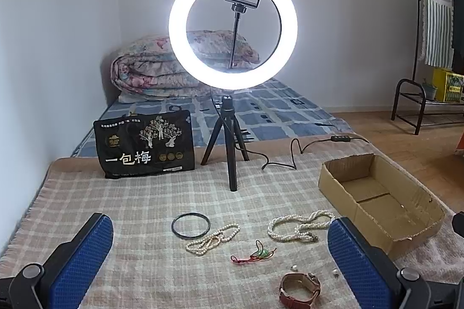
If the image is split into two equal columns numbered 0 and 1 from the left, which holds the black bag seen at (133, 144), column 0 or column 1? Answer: Column 0.
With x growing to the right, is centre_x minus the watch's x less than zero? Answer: Yes.
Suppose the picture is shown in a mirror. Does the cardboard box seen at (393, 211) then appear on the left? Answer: Yes.
